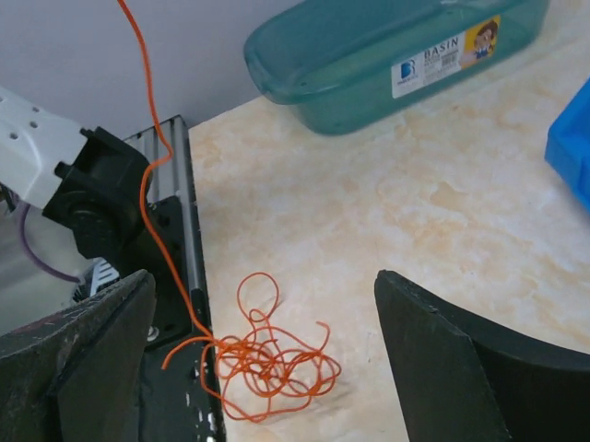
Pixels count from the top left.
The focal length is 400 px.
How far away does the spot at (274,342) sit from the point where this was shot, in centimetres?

Around 32.9 cm.

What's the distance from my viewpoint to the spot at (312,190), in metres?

Around 0.434 m.

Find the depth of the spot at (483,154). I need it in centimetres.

Around 39.2 cm.

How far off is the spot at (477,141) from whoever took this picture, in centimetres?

Around 40.6 cm.

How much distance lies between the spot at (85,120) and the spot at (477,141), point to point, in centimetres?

Around 55.9 cm.

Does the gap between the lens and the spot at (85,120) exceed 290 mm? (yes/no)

Yes.

